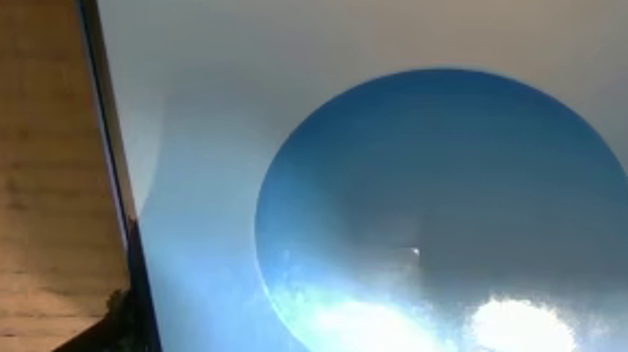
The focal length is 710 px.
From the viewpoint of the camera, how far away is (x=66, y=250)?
100 mm

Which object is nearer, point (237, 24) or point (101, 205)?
point (237, 24)

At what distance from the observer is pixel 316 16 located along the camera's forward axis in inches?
2.74

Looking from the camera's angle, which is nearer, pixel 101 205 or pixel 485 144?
pixel 485 144

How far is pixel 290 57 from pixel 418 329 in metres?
0.036

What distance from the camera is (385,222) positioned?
7.9cm

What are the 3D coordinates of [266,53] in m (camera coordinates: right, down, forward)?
(-0.005, -0.012, 0.072)

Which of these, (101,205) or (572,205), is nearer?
(572,205)

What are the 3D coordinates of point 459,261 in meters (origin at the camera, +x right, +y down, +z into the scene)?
(0.016, 0.010, 0.079)

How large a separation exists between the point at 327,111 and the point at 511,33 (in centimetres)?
2.1

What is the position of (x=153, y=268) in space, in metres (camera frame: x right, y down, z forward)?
(-0.018, 0.010, 0.088)

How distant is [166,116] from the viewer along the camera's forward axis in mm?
78

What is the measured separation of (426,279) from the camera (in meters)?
0.081

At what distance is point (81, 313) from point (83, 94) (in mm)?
33

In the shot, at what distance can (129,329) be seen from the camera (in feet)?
0.310

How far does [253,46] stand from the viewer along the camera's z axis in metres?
0.072

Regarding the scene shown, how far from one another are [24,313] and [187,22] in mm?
54

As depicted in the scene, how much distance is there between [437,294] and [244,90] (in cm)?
3.2

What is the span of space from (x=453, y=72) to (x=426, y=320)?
3.1cm

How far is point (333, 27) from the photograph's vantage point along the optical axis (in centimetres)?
7.0

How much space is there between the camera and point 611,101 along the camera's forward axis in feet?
0.221
